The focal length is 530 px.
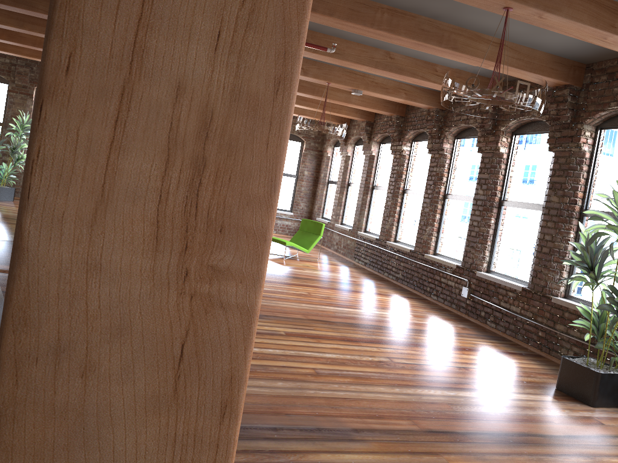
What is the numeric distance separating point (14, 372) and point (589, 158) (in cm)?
662

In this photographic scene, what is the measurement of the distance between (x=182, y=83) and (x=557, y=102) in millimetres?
6500

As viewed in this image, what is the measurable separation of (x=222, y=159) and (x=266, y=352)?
4.14 meters

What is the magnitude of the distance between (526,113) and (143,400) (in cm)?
443

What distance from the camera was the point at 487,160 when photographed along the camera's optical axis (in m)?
7.70

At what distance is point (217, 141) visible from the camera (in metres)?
0.64

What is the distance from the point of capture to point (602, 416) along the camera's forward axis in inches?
173

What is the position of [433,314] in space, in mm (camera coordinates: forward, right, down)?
(7427, 1731, 1504)

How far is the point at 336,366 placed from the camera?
452cm

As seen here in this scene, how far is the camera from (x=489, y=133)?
7611 millimetres

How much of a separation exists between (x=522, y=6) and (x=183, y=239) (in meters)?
4.29

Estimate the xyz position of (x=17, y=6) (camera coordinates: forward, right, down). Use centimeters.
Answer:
(698, -381, -261)

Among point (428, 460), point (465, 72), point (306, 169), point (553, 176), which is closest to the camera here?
point (428, 460)

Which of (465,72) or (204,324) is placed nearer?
(204,324)

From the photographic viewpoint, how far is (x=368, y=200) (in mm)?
11747

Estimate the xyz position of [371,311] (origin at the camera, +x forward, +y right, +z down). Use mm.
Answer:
(6923, 809, 1363)

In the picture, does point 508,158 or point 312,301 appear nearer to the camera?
point 312,301

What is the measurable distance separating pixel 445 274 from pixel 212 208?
8018mm

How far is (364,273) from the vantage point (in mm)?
10334

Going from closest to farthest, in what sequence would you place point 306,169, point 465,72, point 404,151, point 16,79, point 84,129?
point 84,129
point 465,72
point 404,151
point 16,79
point 306,169

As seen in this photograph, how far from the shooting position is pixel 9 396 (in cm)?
60

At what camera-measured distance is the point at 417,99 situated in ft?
28.8

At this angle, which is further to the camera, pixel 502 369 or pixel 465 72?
pixel 502 369
